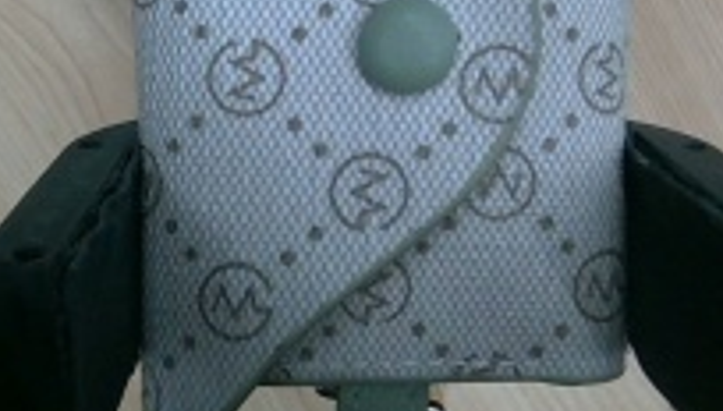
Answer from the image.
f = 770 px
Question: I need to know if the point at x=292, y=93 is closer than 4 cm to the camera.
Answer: no

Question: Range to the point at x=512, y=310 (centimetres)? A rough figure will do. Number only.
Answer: 9

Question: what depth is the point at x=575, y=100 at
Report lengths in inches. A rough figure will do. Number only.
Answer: 3

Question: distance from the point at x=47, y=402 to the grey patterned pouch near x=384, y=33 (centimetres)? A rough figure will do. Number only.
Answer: 5

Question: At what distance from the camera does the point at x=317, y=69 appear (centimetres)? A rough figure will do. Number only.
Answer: 8

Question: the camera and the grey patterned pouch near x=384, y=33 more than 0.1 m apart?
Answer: no

